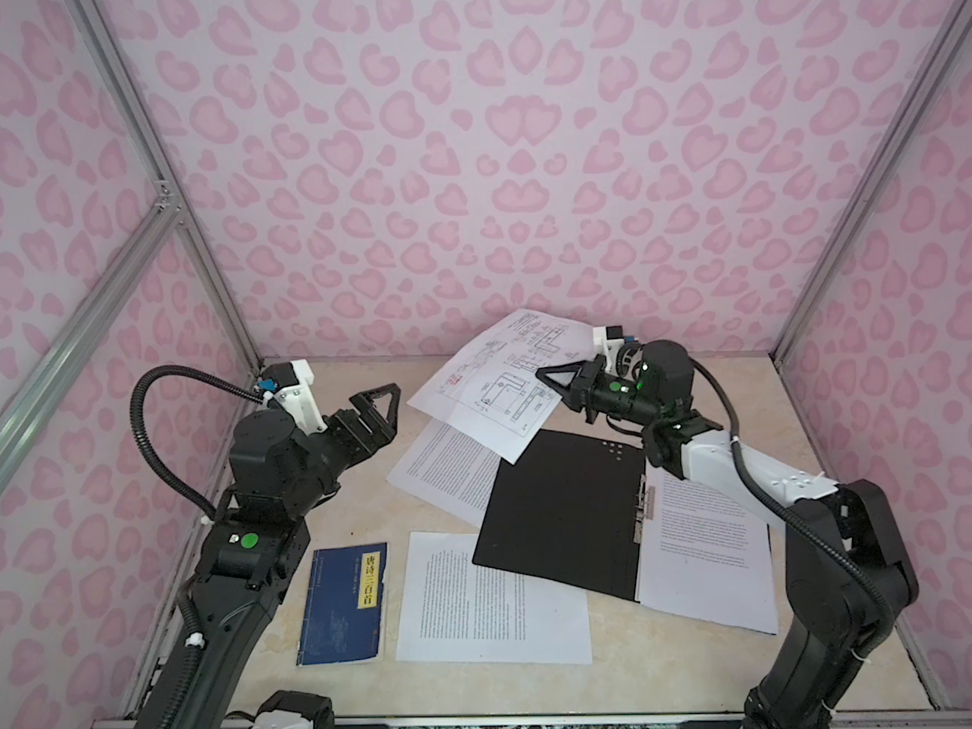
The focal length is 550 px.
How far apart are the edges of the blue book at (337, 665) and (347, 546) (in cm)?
18.4
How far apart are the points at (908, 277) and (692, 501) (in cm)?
50.8
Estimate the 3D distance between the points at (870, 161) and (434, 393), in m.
0.830
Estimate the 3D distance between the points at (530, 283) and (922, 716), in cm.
93.6
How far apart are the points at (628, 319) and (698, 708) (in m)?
0.741
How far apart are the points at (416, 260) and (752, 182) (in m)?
0.621
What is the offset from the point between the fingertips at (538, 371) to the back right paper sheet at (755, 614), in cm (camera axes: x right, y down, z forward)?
34.4, 38.1, 2.2
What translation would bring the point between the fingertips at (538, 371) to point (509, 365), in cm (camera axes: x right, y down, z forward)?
-4.3, -1.2, 2.8
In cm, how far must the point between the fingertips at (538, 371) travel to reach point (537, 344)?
7.6
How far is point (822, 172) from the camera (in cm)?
94.6
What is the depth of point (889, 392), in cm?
95.0
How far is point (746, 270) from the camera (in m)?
1.104
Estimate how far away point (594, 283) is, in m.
1.128
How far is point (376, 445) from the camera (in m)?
0.638
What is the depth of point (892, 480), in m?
0.946
